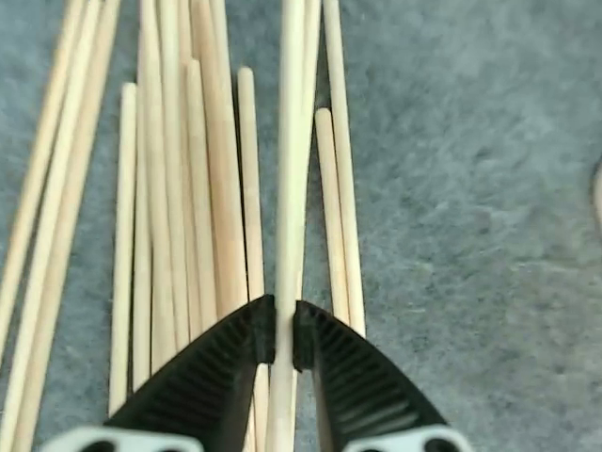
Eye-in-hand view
* **distance from camera to the spot at <32, 292>:** 14.6 centimeters
* **camera-to-spot at <341, 141> distance:** 15.3 centimeters
* **sensor-to-spot at <515, 300> distance:** 16.6 centimeters
* **camera depth of the spot at <495, 24>:** 15.7 centimeters
* **the spot at <255, 185> depth:** 14.9 centimeters
* **the spot at <515, 300> to the spot at <341, 141> straight line:** 9.2 centimeters
